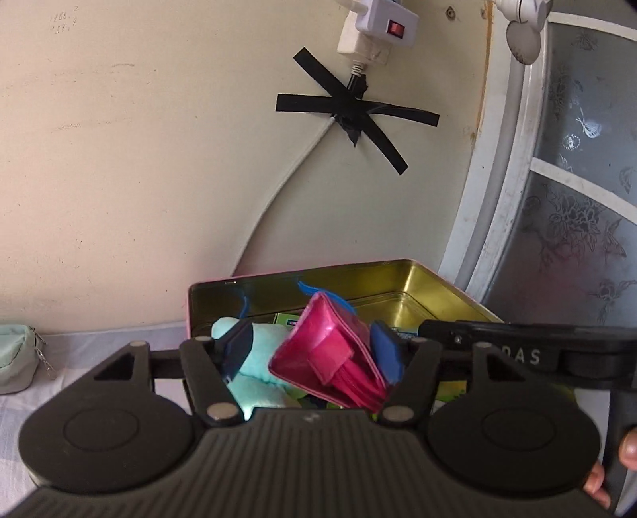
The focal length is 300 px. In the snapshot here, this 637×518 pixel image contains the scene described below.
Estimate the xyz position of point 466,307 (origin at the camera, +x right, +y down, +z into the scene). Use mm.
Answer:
(180, 57, 304)

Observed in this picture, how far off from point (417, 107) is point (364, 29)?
5.80 inches

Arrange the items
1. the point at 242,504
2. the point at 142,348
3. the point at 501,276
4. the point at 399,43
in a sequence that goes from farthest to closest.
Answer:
the point at 501,276, the point at 399,43, the point at 142,348, the point at 242,504

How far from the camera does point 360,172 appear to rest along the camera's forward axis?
0.327 metres

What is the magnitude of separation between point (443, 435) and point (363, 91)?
312mm

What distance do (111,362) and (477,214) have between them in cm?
47.6

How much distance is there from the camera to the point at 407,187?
1.209 feet

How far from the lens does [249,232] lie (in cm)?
30.4

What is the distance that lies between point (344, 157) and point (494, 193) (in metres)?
0.273

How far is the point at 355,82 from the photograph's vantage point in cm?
26.1

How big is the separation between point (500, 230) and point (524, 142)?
15.1cm

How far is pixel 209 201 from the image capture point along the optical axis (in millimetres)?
269

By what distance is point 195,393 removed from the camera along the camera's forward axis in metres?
0.066

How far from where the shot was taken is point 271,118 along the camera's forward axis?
255 mm

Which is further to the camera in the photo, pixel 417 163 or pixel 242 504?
pixel 417 163

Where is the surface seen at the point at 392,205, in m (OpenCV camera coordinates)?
(0.108, -0.069, 0.374)

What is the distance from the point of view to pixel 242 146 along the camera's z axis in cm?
25.6

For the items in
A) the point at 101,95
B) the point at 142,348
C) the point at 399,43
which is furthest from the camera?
the point at 399,43

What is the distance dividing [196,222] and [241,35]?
7.24 inches

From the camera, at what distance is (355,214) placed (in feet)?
1.160

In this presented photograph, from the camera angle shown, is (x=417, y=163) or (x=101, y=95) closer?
(x=101, y=95)

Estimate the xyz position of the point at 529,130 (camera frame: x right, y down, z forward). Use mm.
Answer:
(337, -196, 330)

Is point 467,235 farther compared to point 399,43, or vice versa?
point 467,235
